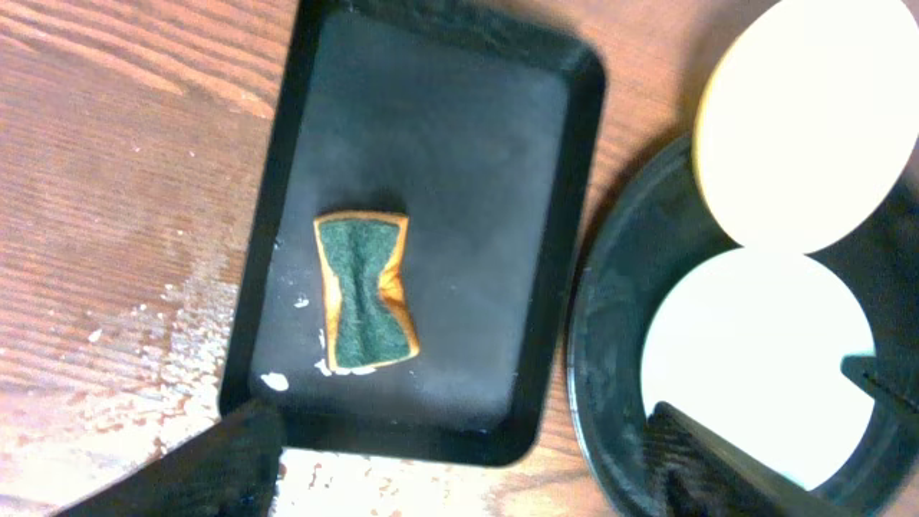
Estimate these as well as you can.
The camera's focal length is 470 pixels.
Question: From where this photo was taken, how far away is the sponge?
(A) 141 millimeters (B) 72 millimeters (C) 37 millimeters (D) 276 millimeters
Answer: (D)

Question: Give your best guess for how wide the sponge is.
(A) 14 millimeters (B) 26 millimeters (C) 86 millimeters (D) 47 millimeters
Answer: (D)

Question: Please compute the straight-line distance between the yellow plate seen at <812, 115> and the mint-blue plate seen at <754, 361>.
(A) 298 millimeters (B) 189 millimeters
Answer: (B)

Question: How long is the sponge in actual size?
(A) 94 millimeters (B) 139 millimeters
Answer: (A)

